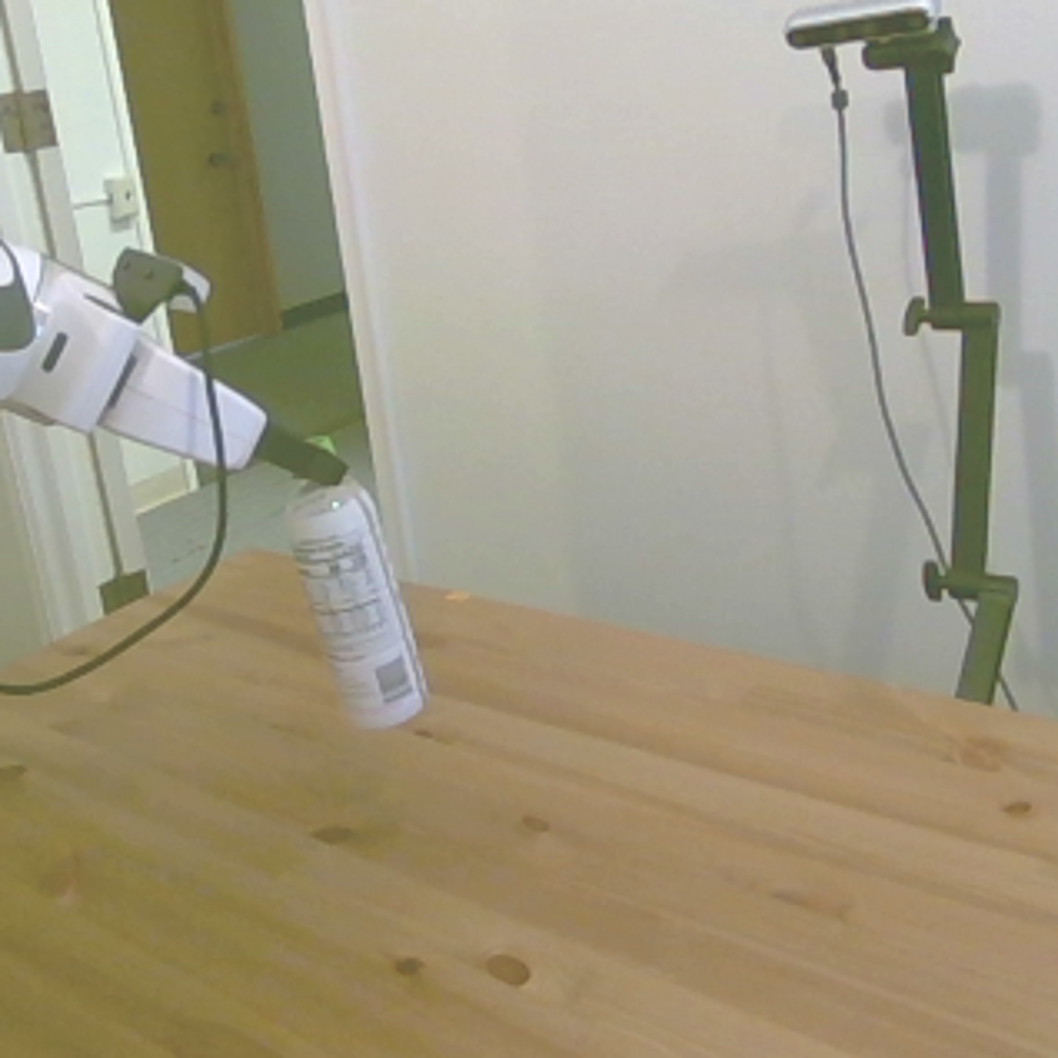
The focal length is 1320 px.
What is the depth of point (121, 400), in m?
0.679
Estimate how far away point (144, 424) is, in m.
0.677
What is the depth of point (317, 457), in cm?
81.1
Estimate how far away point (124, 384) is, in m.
0.680
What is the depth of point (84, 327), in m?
0.678
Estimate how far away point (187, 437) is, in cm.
68.5
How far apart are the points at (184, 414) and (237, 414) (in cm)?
2.8
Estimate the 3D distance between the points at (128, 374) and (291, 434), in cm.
13.7
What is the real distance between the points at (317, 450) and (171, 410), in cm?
14.6
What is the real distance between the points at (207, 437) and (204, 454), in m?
0.009
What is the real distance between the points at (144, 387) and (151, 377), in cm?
0.6
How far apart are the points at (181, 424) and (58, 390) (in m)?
0.064
